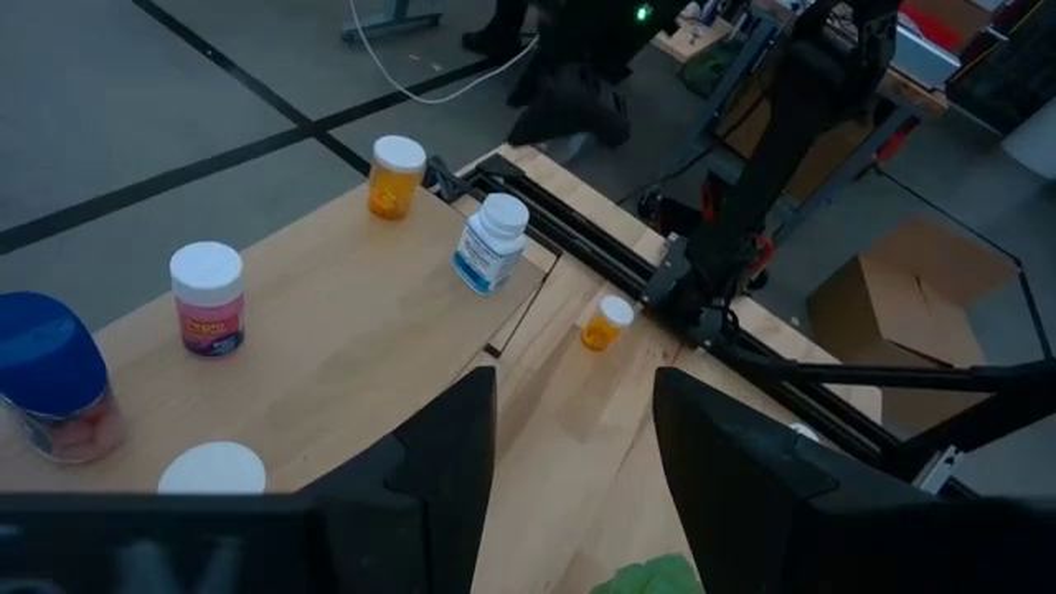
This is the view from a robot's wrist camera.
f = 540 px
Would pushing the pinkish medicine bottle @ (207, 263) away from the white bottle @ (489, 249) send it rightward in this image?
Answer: No
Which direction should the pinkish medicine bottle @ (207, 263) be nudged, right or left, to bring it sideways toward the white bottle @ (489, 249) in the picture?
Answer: Right
